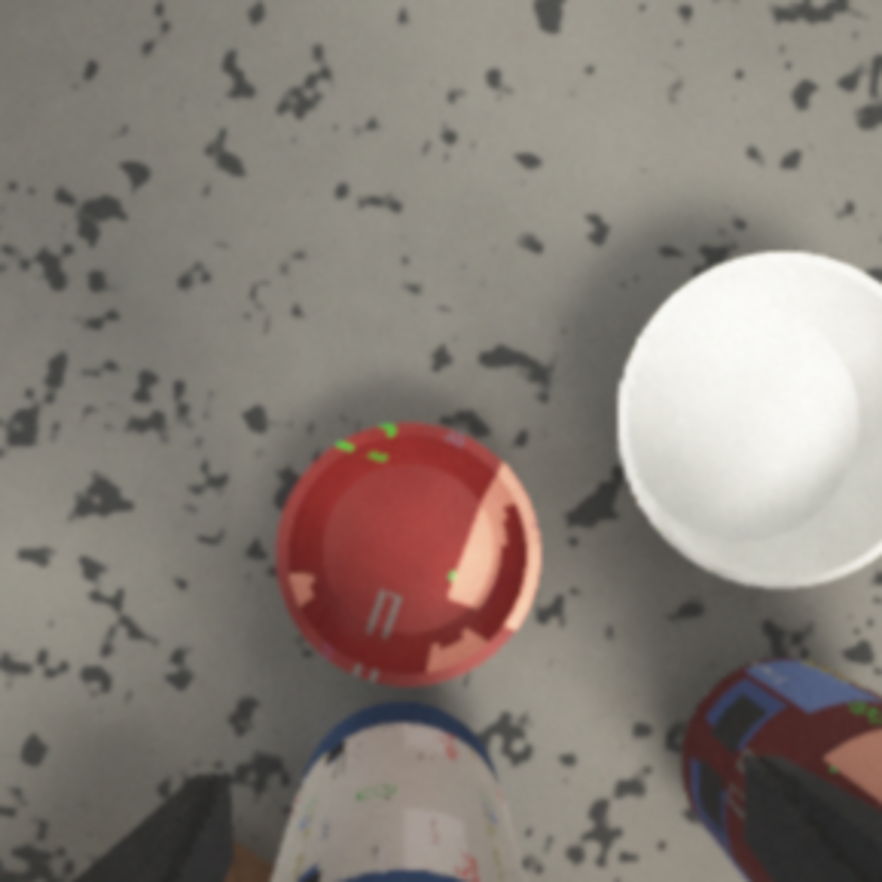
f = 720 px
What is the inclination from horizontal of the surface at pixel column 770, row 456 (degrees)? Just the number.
0
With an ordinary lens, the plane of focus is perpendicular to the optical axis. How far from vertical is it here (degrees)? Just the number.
87
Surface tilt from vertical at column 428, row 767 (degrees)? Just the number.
0
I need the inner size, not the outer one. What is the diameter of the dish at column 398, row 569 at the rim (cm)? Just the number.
5.7
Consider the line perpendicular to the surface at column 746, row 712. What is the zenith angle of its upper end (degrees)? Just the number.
90
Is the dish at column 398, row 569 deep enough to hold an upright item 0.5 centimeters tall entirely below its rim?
yes
